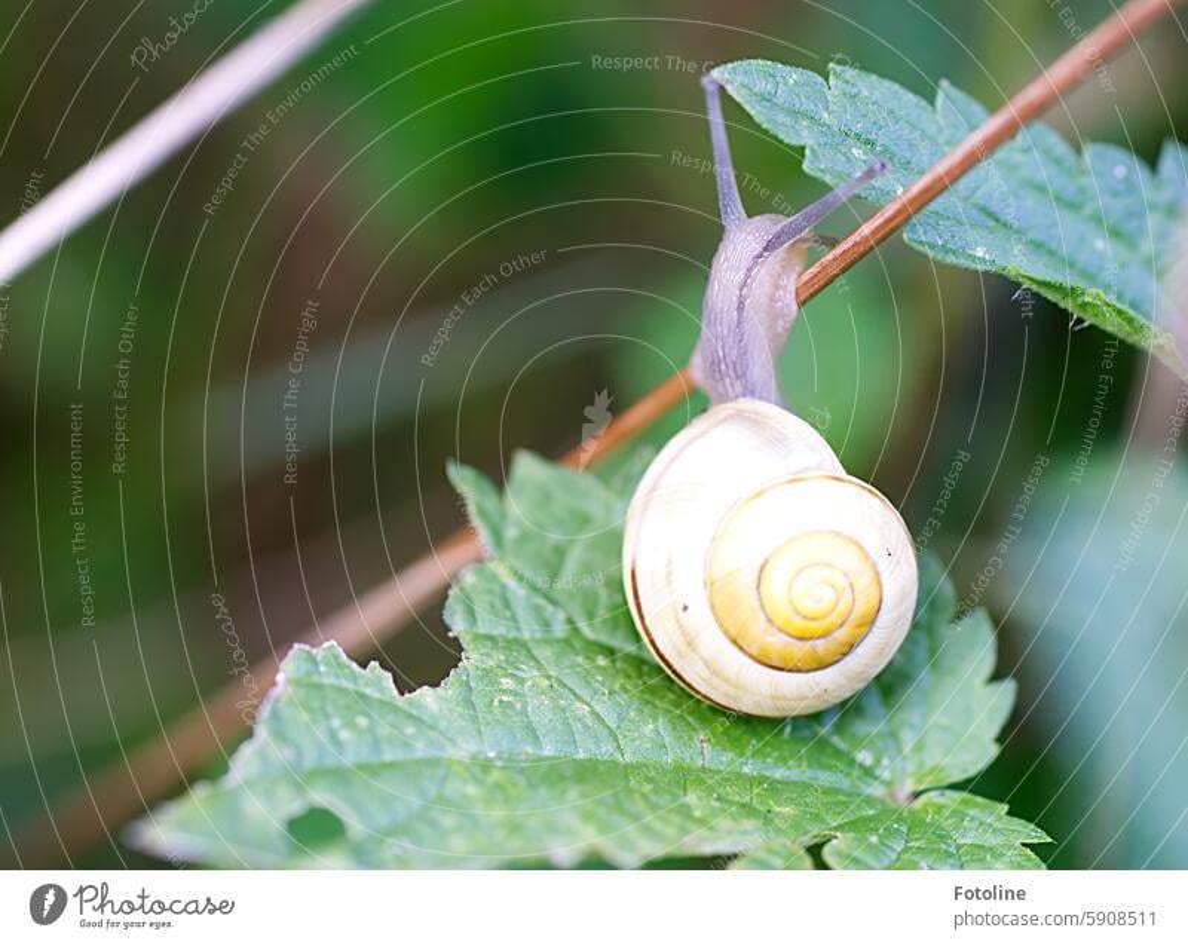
How wide is the snail shell at pixel [765, 565] where the fingers would close on it?
Answer: roughly 20 mm
Quick check: how far is the snail shell at pixel [765, 565] from the green leaf at pixel [600, 737]?
Answer: My estimate is 16 mm.
